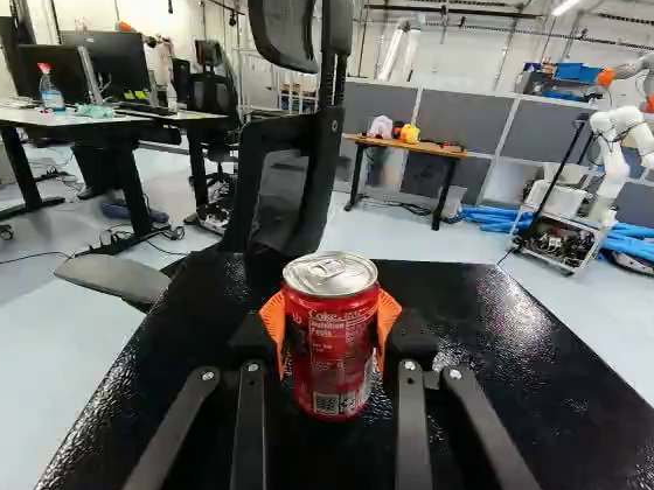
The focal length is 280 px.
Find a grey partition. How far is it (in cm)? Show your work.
Location: (464, 130)
Endpoints: (419, 114), (503, 126)
Span in pixels = sqrt((503 - 419)^2 + (126 - 114)^2) = 85 px
Actual span ≈ 75.9 cm
Distance from the camera = focal length * actual span / span in pixels = 280 * 75.9 / 85 = 250.0 cm
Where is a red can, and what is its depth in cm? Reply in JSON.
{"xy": [332, 338], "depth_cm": 15.7}
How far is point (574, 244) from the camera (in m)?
2.116
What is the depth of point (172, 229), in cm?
218.1
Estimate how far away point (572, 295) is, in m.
1.926
